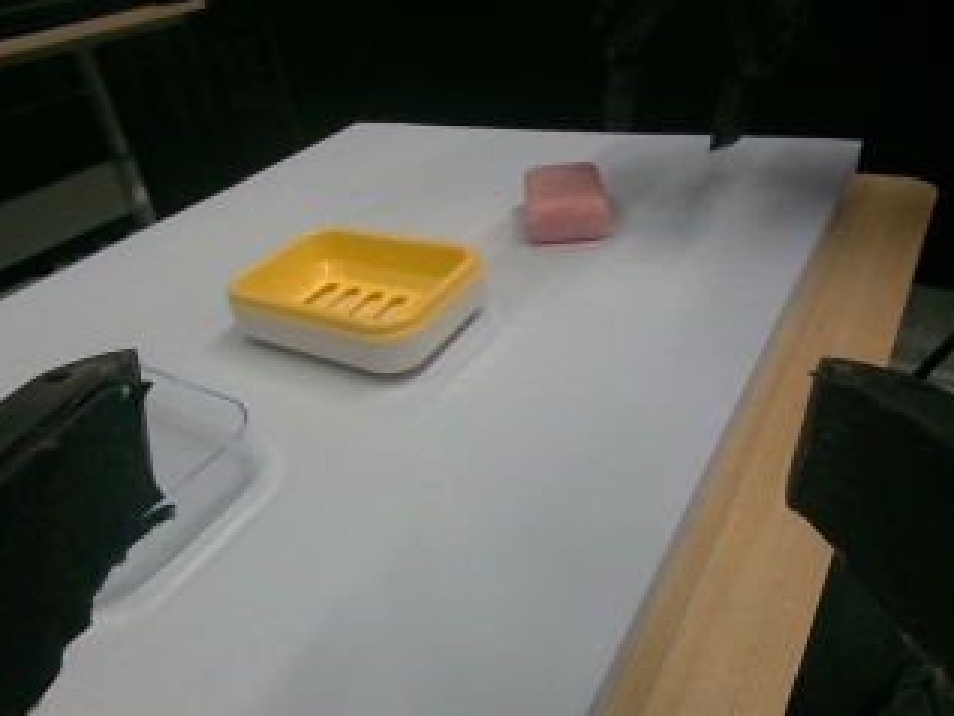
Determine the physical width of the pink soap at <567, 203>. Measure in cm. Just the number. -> 5.1
